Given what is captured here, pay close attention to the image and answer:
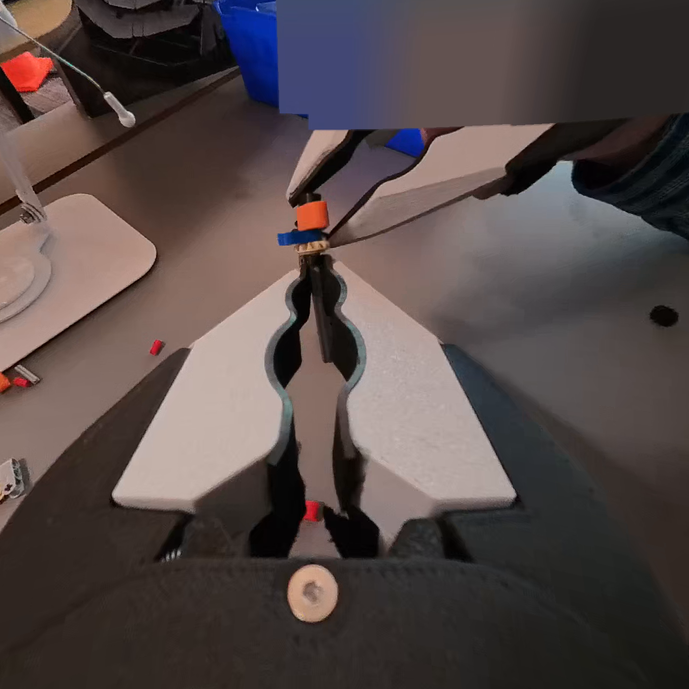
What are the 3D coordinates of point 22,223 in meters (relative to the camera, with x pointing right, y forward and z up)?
(-0.309, 0.362, 0.117)

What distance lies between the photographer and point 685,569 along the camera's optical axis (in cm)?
20.1

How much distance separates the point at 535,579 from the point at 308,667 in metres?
0.032

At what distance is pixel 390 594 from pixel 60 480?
0.175 feet

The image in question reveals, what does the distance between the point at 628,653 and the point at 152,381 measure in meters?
0.083

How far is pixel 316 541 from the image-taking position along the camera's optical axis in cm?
21.2

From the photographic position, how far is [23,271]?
0.315m

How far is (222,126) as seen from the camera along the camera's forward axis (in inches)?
17.52

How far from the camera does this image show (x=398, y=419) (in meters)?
0.079

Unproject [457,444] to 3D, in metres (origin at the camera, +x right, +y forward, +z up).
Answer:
(0.019, 0.075, -0.017)

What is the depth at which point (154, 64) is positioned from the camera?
1.574ft

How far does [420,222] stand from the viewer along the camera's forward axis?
33.4 cm

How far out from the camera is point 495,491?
69mm

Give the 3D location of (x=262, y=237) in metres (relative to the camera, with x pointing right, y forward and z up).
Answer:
(-0.071, 0.337, 0.093)

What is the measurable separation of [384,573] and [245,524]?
0.101 feet

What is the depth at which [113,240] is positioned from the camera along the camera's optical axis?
13.46 inches
